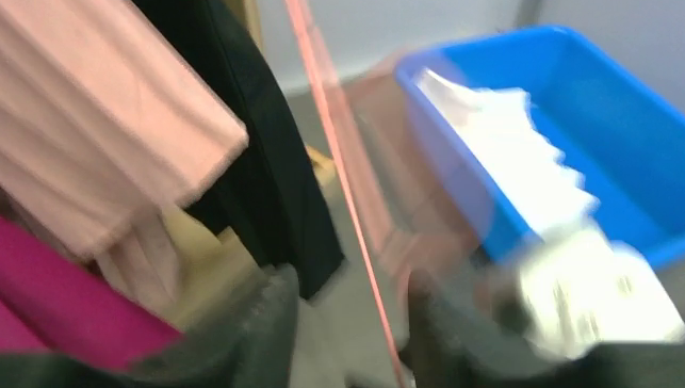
How do the point at <66, 243> and the point at <239, 158> compare, which is closer to the camera? Reply in plain English.
For the point at <66, 243> versus the point at <239, 158>, closer to the camera is the point at <66, 243>.
Which is nearer to us in this shot, the point at <552, 194> or the point at <614, 267>? Reply in plain English.
Weighing the point at <552, 194> against the point at <614, 267> for camera distance, the nearer is the point at <614, 267>.
What depth would a depth sensor at the camera report for the point at <119, 226> (mm)? Roughly is fine. Reply in plain English.
The point at <119, 226> has a depth from the camera of 265 millimetres.
Is the point at <43, 52> set back farther from the camera than the point at <632, 172>?
No
Tell me how far it is between the point at <552, 194> and the point at <614, 267>. Use mm. Roughly is fine. Reply in plain English.
The direct distance between the point at <552, 194> and the point at <614, 267> works out to 510 millimetres.
Now find how far the point at <43, 52> is from the point at <239, 158>. Use mm. Roughly is fine. Reply in plain English.
The direct distance between the point at <239, 158> and the point at <43, 52> works out to 137 millimetres.
dist the point at <632, 172> to the point at <66, 243> (mm)? Roughly is fine. Reply in plain English.
The point at <632, 172> and the point at <66, 243> sit about 668 millimetres from each other.
